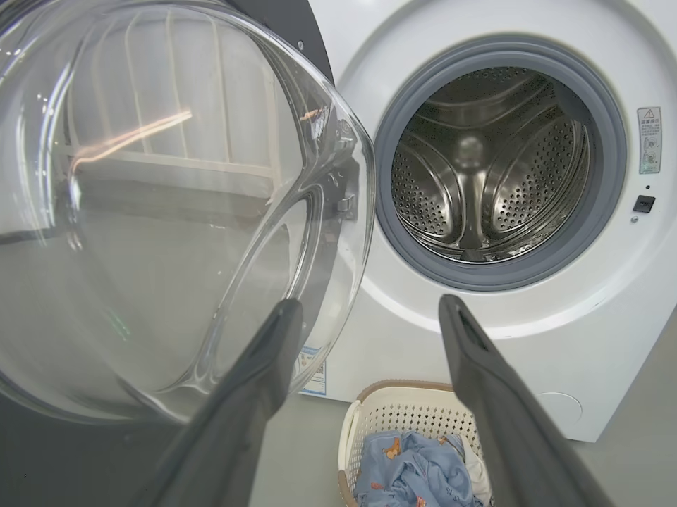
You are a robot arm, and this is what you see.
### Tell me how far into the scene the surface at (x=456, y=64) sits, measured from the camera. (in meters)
0.379 metres

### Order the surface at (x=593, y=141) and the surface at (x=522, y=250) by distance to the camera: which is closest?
the surface at (x=593, y=141)

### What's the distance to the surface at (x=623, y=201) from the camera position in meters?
0.398 metres

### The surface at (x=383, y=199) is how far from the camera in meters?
0.469 metres

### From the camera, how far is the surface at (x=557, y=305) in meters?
0.477 metres

